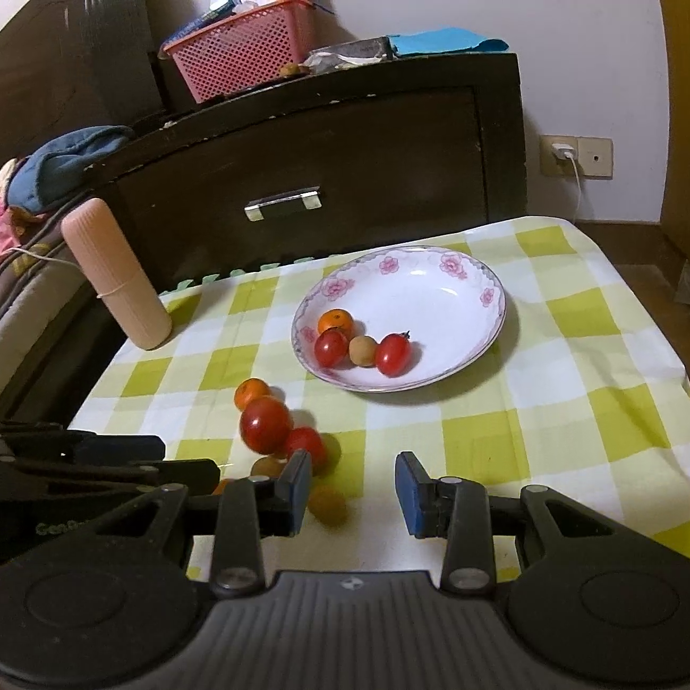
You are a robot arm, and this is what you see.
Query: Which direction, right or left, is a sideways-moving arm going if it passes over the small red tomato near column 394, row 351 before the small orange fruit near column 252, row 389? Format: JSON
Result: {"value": "left"}
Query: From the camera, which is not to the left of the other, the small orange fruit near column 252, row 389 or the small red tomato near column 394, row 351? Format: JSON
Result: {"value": "the small red tomato"}
